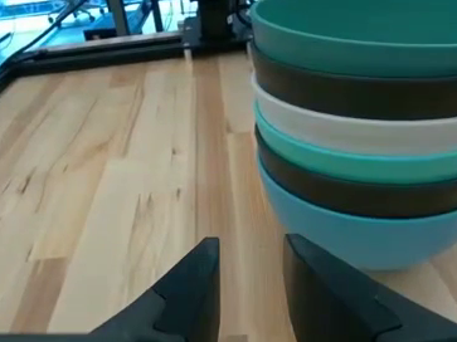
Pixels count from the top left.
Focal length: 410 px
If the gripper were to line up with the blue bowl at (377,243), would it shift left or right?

right

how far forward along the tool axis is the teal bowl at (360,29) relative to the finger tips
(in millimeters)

~205 millimeters

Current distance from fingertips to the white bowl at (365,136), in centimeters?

~11 centimeters

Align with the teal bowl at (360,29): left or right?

right

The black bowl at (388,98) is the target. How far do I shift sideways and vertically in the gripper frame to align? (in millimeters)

right 66 millimeters, then up 30 millimeters

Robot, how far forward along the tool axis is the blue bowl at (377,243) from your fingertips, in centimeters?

~10 centimeters

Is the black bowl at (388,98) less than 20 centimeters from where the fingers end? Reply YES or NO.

YES

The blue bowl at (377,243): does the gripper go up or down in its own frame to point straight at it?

down

